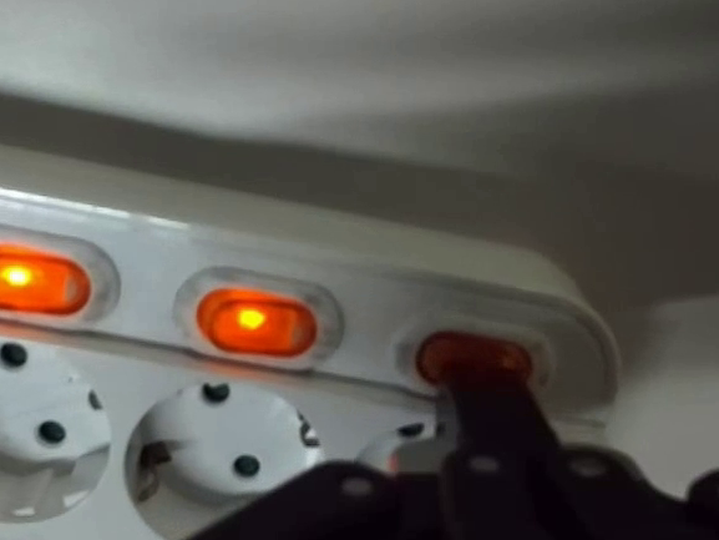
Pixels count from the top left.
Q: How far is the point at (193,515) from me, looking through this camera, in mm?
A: 187 millimeters
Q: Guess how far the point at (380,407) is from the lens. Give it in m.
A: 0.171 meters
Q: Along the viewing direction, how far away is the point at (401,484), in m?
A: 0.129 meters
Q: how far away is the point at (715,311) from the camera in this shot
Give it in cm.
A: 21.1 centimeters
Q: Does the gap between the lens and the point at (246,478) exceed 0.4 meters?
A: no
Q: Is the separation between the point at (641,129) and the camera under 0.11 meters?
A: no
